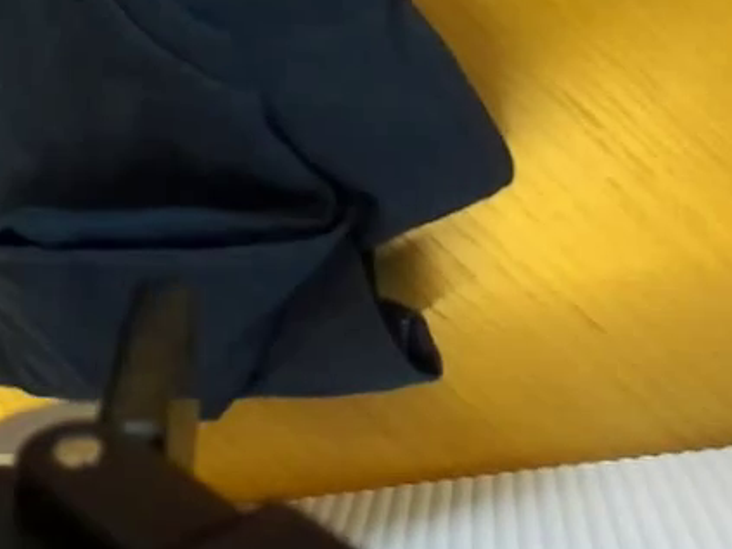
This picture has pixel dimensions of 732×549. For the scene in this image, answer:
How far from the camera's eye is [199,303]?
337 mm

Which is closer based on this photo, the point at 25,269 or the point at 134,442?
the point at 134,442

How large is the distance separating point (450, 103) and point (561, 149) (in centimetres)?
6.4

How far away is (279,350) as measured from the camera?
0.371 m

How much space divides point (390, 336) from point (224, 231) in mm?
59

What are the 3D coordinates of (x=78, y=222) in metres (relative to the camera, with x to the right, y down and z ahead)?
(-0.073, -0.013, 0.321)

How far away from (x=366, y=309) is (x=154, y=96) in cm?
8.6

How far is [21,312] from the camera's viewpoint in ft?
1.081

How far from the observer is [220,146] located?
32.6cm

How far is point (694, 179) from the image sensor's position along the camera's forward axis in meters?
0.383

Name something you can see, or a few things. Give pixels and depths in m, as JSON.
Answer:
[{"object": "navy shirt", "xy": [40, 85], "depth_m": 0.326}]

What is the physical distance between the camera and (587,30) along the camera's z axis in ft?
1.229

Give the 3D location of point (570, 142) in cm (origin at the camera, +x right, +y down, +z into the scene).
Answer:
(6.1, -4.0, 38.4)

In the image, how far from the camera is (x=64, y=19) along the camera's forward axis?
0.319 meters

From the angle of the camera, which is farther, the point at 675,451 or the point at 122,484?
the point at 675,451

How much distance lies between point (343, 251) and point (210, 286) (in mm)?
42

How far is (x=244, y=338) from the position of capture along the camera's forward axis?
1.165ft
